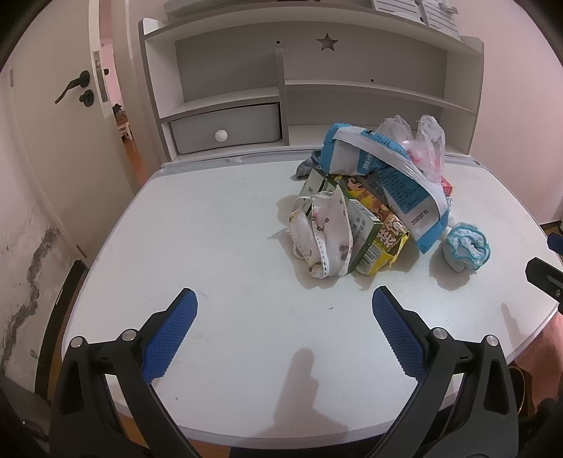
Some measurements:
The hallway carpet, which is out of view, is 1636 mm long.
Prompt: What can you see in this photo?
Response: There is a white table with a heap of wrappers and crumpled plastic, a grey shelf unit with a drawer, a door, and black gripper fingers.

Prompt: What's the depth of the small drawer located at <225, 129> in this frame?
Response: Maybe 39.4 centimeters.

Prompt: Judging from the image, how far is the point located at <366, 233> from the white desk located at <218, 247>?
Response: ~15.0 centimeters

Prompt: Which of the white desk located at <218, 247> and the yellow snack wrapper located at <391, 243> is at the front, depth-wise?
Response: The yellow snack wrapper is closer.

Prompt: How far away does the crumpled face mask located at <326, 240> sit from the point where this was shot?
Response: Its depth is about 18.2 centimeters.

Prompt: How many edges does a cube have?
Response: A cube has twelve edges.

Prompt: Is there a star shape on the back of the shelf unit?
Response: Yes, there is a dark star on the back panel.

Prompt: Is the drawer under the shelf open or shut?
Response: The drawer is shut.

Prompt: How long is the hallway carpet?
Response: The hallway carpet is 1636 mm long.

